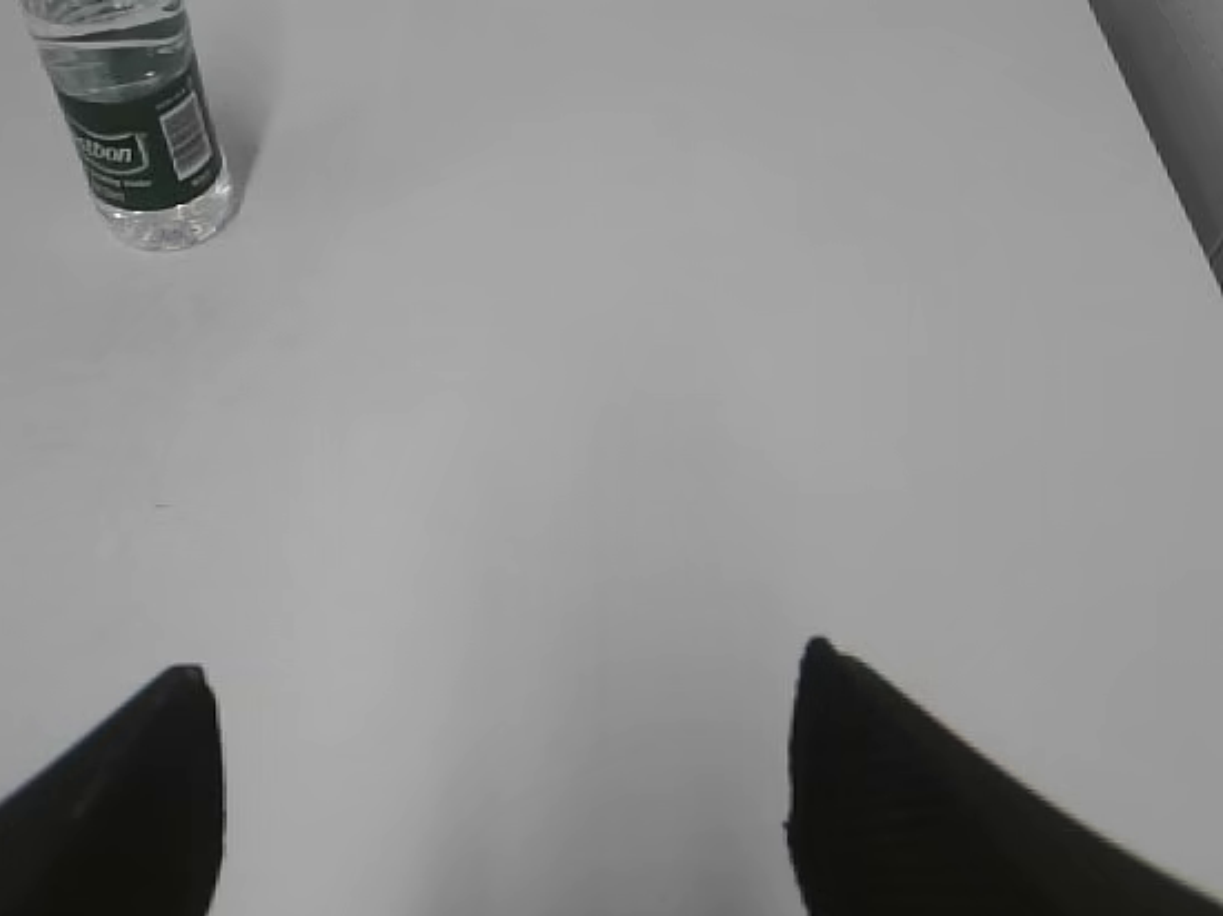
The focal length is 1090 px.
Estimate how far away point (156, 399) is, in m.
0.431
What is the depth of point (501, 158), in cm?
51.4
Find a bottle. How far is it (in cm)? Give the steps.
Location: (118, 56)
Endpoints: (72, 133), (202, 96)
Size in the image = sqrt((202 - 72)^2 + (133 - 96)^2) = 135 px
True size ≈ 5.3 cm
Distance = focal length * true size / size in the image = 1090 * 5.3 / 135 = 42.8 cm
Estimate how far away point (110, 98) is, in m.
0.419
